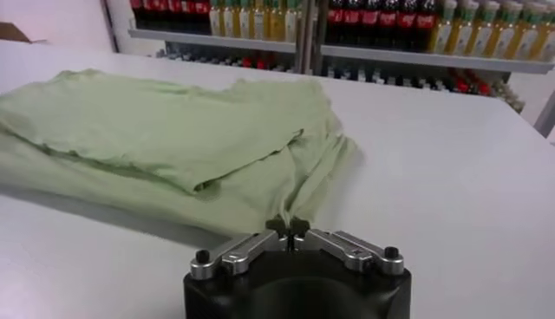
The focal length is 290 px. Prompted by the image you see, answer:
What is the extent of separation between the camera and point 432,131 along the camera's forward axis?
437 mm

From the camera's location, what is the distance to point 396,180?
0.33 m

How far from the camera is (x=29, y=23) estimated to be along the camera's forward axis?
2297 mm

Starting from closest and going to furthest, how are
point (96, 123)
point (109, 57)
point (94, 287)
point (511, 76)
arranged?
1. point (94, 287)
2. point (96, 123)
3. point (109, 57)
4. point (511, 76)

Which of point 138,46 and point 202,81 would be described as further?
point 138,46

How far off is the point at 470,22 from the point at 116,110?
1.25 m

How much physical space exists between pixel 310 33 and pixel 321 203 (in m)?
1.04

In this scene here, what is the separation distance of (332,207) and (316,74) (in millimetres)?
1107

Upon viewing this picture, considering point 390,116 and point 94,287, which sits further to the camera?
point 390,116

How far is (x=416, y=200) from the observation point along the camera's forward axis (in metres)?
0.30

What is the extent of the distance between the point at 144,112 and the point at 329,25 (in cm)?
101.2

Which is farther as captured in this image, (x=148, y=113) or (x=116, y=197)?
(x=148, y=113)

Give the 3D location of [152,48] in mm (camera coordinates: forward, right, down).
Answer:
(1985, -893, -792)

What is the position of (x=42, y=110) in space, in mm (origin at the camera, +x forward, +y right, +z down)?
(443, -371, -81)

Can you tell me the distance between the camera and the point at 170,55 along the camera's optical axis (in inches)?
61.37

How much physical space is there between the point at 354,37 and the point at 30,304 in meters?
1.30

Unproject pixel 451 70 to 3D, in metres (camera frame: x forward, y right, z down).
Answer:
(1.330, 0.796, -0.430)

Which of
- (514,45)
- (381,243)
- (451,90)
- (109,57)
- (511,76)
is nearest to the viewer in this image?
(381,243)

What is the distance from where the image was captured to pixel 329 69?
143.4 centimetres

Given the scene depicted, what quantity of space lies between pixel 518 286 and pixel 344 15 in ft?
3.91

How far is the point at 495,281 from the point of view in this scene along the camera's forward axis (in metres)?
0.23

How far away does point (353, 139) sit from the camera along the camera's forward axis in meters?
0.41

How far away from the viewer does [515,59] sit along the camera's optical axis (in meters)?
1.09
